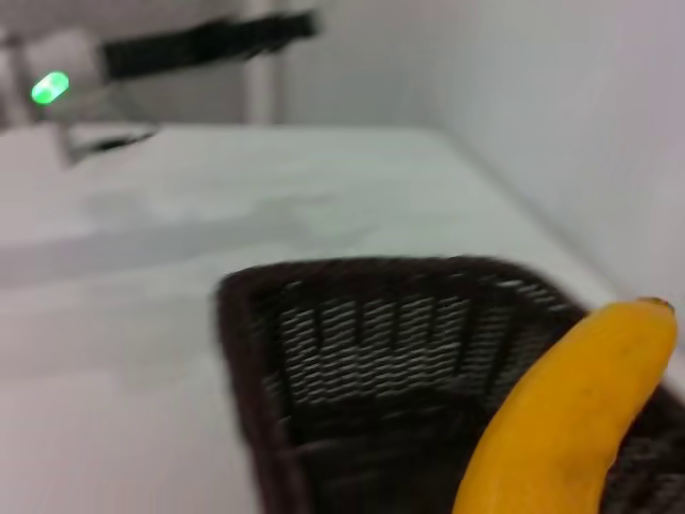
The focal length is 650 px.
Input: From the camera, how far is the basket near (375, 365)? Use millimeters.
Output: 530
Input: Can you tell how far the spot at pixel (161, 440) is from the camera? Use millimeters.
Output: 512
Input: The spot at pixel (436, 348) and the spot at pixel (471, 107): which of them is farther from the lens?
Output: spot at pixel (471, 107)
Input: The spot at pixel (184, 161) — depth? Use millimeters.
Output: 913
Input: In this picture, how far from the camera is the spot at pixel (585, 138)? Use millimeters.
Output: 802
